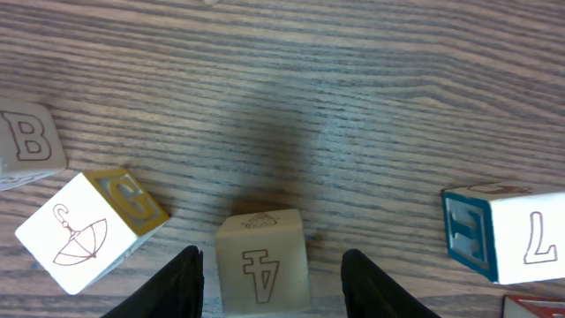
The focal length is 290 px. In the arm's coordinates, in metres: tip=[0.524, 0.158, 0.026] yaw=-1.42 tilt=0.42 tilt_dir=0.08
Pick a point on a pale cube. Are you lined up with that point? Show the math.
Pale cube: at (32, 153)
Spot straight below the gripper: (279, 263)
Gap right in the picture ≈ -0.094 m
Gap up in the picture ≈ 0.035 m
Picture right, in the arm's axes = (cos(yaw), sin(yaw)) = (cos(-1.42), sin(-1.42)) = (0.150, -0.989)
Picture up, in the arm's axes = (-sin(yaw), cos(yaw)) = (0.989, 0.150)
Move = gap right * picture right + gap up * picture up = -0.094 * (0.150, -0.989) + 0.035 * (0.989, 0.150) = (0.021, 0.098) m
Target = tip + move = (0.524, 0.158) + (0.021, 0.098) = (0.545, 0.256) m
Length of the move = sqrt(0.021^2 + 0.098^2) = 0.100 m
Lined up (within 0.02 m)? 0.100 >= 0.02, so no
